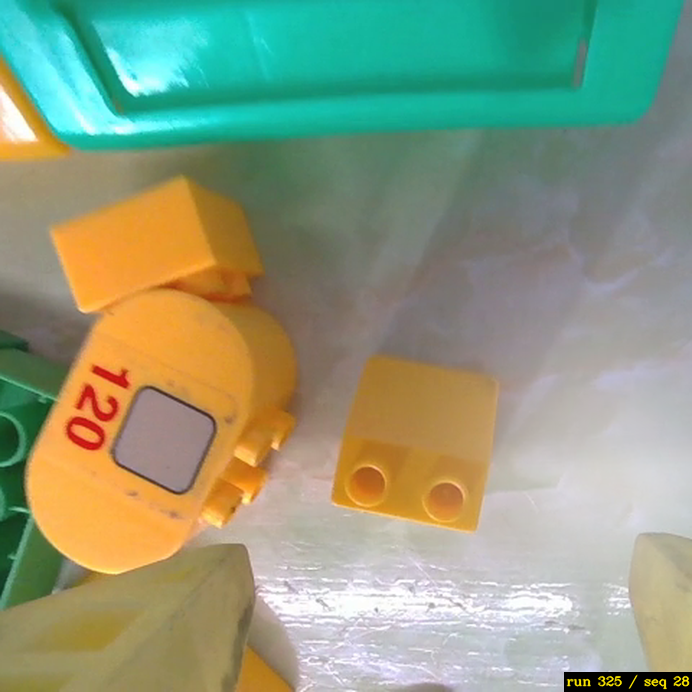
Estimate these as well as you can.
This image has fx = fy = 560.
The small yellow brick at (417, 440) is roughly 3.3 cm across.
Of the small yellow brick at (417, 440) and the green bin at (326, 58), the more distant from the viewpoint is the small yellow brick.
